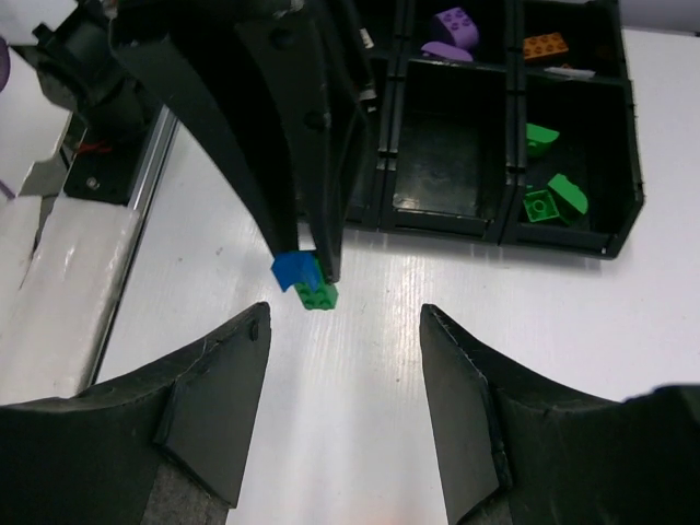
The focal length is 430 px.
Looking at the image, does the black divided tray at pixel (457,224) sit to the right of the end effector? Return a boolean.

True

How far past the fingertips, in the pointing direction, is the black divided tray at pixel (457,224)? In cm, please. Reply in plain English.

I'd say 21.8 centimetres.

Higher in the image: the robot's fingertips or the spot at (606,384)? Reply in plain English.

The robot's fingertips are higher in the image.

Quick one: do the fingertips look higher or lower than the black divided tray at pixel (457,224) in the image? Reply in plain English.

In the image, the fingertips appear lower than the black divided tray at pixel (457,224).

